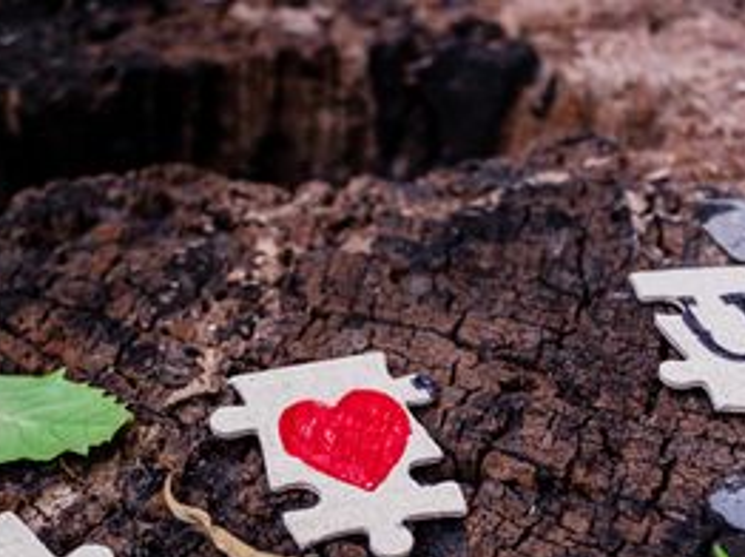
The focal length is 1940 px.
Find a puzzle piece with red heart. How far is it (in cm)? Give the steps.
Position in the image: (345, 450)
Endpoints: (248, 373), (459, 515)
Size in the image = sqrt((459 - 248)**2 + (515 - 373)**2) = 254 px
Actual size ~ 4.3 cm
Distance from the camera = focal length * actual size / size in the image = 1940 * 4.3 / 254 = 32.8 cm
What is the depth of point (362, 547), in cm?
31.5
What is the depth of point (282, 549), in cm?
31.5
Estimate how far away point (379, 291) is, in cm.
36.6
